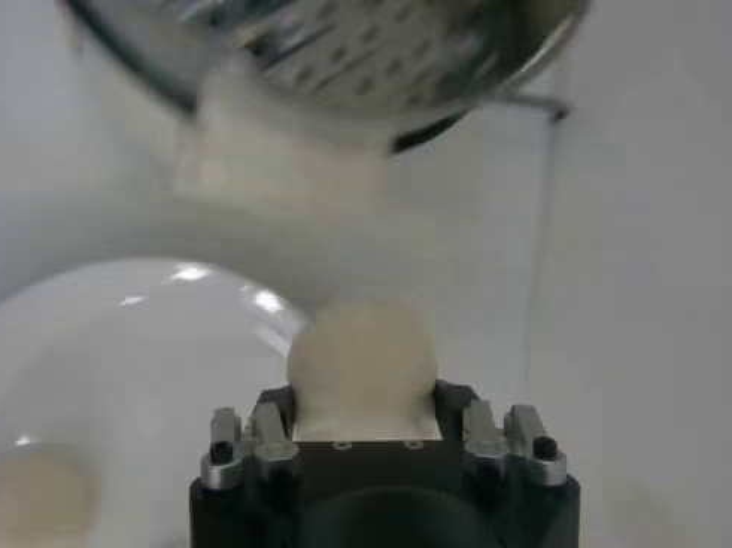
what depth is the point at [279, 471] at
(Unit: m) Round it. 0.14
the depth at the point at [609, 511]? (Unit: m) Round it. 0.40
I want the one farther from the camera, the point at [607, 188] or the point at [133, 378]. point at [607, 188]
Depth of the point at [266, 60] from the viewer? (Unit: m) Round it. 0.26
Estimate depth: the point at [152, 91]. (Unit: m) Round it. 0.22
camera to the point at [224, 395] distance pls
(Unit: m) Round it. 0.37
